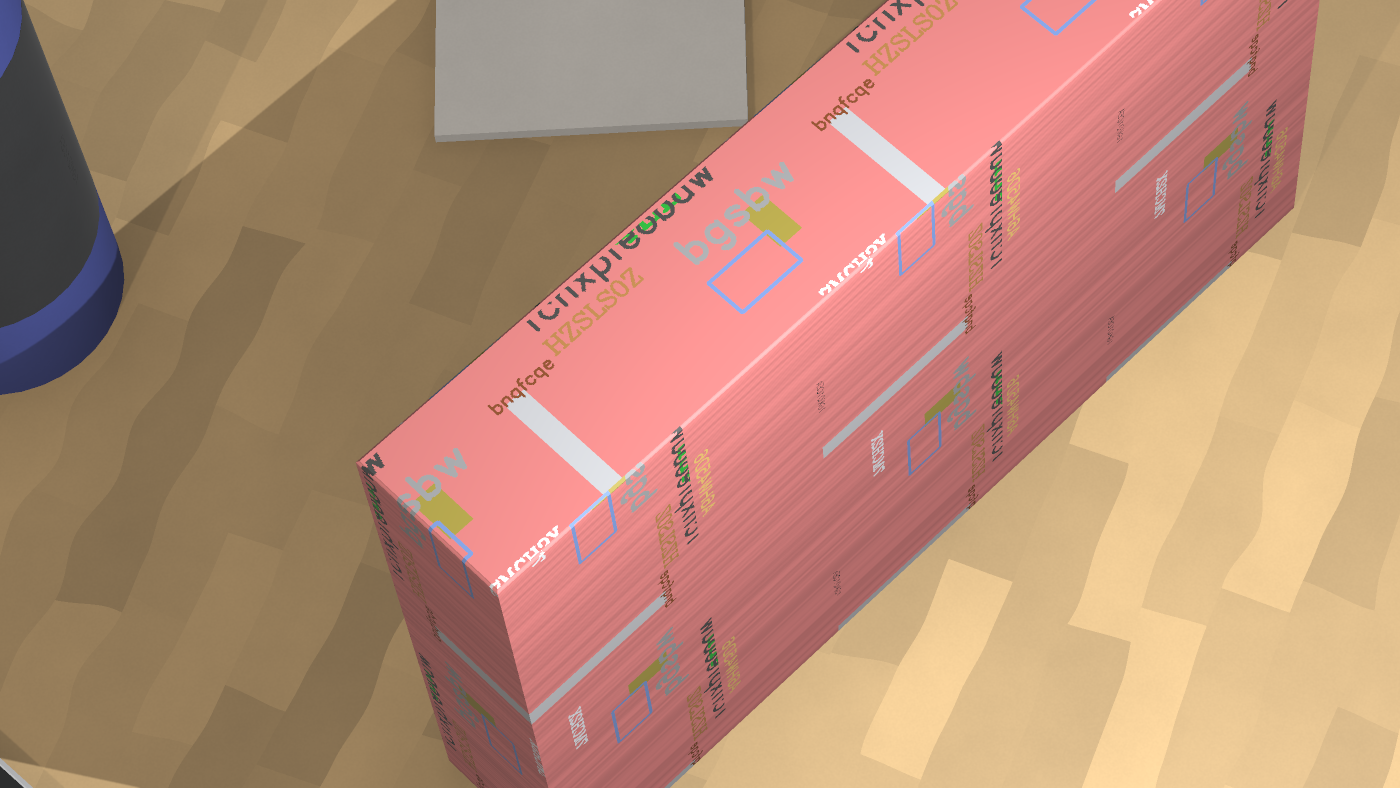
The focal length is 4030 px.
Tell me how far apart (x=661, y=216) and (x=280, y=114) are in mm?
287

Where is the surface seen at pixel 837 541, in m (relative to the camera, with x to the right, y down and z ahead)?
(0.039, 0.042, 1.146)

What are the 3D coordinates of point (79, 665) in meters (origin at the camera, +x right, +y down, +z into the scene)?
(-0.186, 0.081, 1.208)

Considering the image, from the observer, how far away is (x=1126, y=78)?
1.080 metres

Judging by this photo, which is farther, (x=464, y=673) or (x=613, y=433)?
(x=464, y=673)

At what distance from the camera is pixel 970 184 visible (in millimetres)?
1048

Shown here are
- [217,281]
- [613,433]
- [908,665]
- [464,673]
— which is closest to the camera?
[613,433]

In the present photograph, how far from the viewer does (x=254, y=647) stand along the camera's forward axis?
1.207m

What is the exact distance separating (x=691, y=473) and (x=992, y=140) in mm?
117

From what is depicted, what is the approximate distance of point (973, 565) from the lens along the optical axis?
120.4cm

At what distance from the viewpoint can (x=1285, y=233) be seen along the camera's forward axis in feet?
4.101

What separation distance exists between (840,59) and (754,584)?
0.155m

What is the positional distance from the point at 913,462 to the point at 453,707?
5.85 inches

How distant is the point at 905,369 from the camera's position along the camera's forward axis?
1099 mm

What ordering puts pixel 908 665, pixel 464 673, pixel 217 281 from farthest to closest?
pixel 217 281
pixel 908 665
pixel 464 673

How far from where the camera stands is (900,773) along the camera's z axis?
3.852ft

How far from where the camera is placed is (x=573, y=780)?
111.5 centimetres

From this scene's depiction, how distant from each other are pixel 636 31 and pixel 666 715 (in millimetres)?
262

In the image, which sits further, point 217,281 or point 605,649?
point 217,281

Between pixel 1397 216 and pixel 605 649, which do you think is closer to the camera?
pixel 605 649

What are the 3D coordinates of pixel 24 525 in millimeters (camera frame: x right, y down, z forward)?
(-206, 40, 1232)

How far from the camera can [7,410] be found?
125.1 cm

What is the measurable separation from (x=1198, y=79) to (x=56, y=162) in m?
0.334
